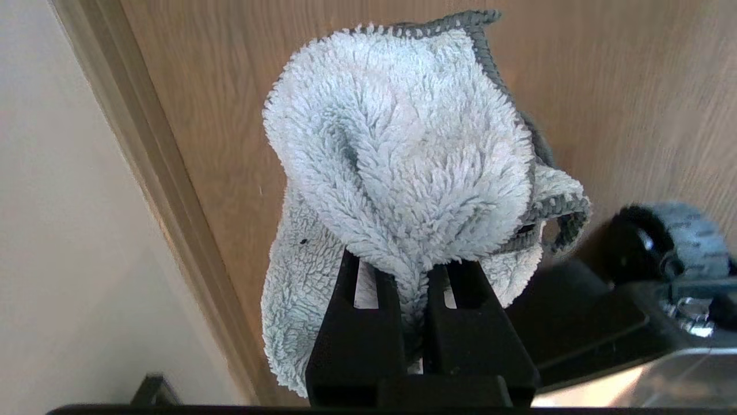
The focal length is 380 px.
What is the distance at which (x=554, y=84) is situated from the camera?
0.424 metres

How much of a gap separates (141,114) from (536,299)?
0.500 m

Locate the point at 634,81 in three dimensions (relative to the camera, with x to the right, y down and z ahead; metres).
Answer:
(0.303, -0.151, 0.421)

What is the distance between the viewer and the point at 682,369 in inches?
12.19

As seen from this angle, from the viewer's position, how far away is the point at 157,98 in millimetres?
429

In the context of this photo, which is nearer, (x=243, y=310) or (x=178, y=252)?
(x=178, y=252)

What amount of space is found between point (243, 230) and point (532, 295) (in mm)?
398

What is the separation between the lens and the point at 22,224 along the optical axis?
280mm

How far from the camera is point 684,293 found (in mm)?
350

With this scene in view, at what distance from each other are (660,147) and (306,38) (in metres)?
0.448

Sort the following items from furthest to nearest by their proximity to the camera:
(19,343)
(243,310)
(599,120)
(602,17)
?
(243,310), (599,120), (602,17), (19,343)

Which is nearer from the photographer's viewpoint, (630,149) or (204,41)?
(204,41)

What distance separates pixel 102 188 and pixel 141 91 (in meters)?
0.116

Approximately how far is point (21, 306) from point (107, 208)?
0.116 metres

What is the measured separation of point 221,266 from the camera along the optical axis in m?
0.563

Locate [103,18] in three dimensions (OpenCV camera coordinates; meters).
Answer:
(-0.253, -0.188, 0.356)

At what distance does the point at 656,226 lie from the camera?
1.414 feet

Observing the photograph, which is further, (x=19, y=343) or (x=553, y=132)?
(x=553, y=132)

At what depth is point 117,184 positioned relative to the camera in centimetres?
38.1

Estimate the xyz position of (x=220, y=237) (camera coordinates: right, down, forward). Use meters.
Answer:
(-0.213, 0.033, 0.543)

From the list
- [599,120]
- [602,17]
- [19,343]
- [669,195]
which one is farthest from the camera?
[669,195]

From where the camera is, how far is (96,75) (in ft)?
1.152

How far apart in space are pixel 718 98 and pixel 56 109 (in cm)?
67.9
